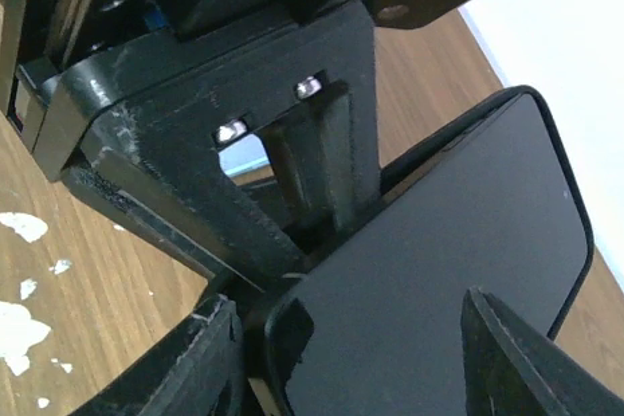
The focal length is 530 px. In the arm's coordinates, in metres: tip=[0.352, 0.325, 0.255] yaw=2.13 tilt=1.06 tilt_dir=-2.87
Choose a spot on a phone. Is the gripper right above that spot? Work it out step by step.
Phone: at (358, 373)
Where the gripper would land: (332, 333)
Error right in the picture ~ 0.007 m
Error up in the picture ~ -0.007 m
Picture right, in the arm's axes = (cos(yaw), sin(yaw)) = (cos(2.13), sin(2.13)) = (-0.531, 0.848)
Picture up, in the arm's axes = (-sin(yaw), cos(yaw)) = (-0.848, -0.531)
Move = error right * picture right + error up * picture up = 0.007 * (-0.531, 0.848) + (-0.007) * (-0.848, -0.531) = (0.002, 0.010) m
Target = tip + move = (0.352, 0.325) + (0.002, 0.010) = (0.354, 0.335) m
Length of the move = sqrt(0.002**2 + 0.010**2) = 0.010 m
Lined up (within 0.02 m)? 0.010 < 0.02, so yes
